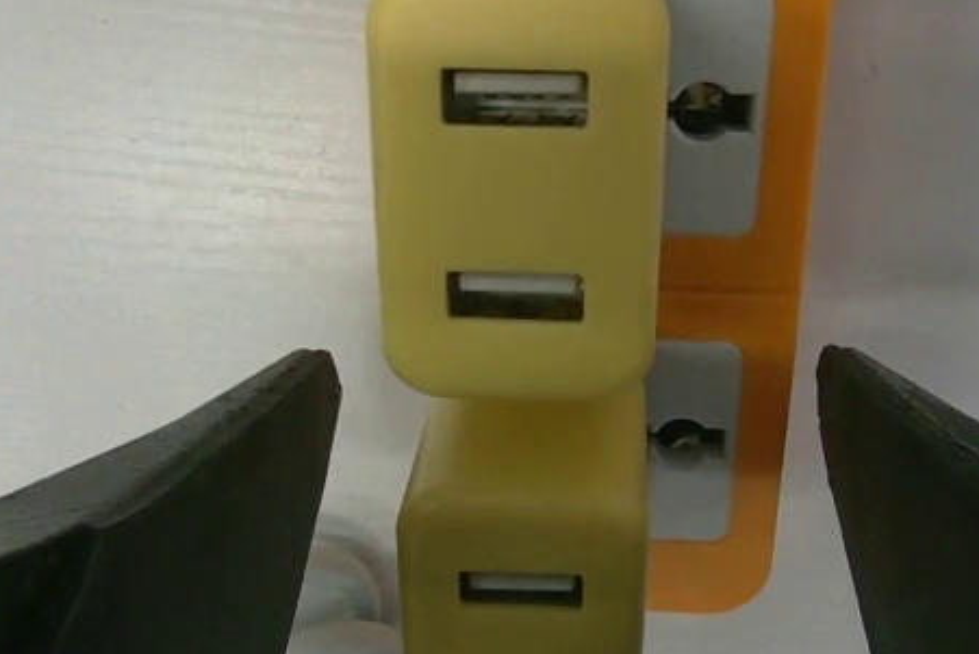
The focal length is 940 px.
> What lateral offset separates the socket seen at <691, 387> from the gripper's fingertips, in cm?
1.8 centimetres to the right
